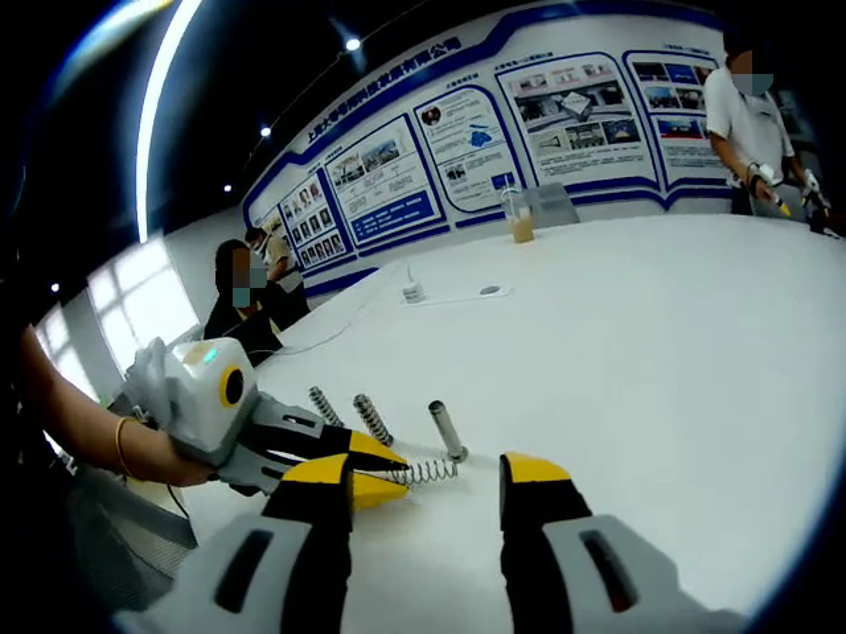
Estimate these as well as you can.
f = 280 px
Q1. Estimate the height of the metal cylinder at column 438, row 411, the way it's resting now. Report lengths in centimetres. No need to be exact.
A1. 6 cm

